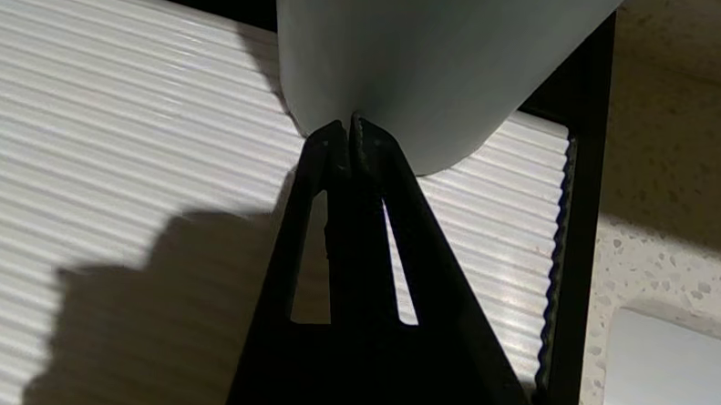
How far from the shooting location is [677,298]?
0.231 meters

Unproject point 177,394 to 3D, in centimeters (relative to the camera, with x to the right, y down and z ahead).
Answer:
(-3.9, 4.0, 12.3)

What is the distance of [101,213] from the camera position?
0.439 feet

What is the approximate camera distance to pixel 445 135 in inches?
5.22

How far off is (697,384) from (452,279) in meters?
0.228

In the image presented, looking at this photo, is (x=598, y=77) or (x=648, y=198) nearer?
(x=598, y=77)

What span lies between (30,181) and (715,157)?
25.2cm

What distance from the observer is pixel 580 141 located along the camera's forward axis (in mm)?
167

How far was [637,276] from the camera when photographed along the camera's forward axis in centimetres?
23.2

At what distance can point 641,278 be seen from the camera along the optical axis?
0.232 meters

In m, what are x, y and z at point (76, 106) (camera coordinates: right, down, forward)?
(-0.073, -0.025, 0.143)

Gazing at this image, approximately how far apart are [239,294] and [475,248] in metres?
0.058

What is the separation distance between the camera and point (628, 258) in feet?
0.769

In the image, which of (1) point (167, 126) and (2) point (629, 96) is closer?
(1) point (167, 126)

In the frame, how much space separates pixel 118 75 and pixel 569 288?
12.6 centimetres

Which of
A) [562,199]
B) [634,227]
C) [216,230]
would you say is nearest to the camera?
[216,230]

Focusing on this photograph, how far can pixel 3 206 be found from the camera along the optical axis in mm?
130

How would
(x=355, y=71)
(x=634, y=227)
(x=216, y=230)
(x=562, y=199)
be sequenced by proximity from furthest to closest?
(x=634, y=227)
(x=562, y=199)
(x=216, y=230)
(x=355, y=71)

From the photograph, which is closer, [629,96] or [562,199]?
[562,199]

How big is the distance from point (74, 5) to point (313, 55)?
0.083 m

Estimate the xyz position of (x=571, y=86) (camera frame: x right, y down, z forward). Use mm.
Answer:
(59, -33, 173)

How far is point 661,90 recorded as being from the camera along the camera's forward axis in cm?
26.0

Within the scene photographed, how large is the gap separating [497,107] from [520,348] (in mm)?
56
